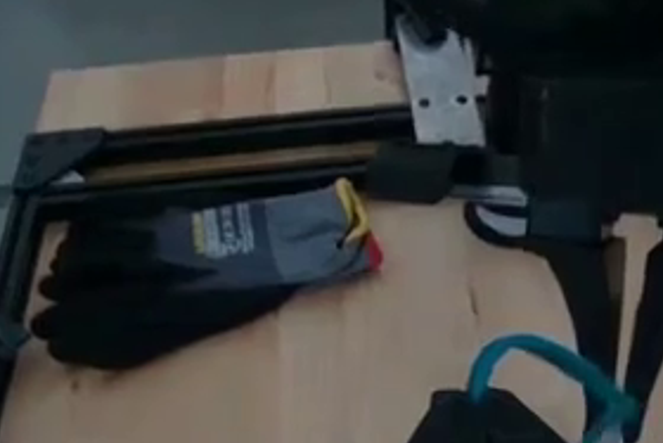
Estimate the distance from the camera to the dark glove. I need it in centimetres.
Approx. 50.3 centimeters
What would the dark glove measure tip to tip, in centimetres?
Approx. 21.4 centimeters
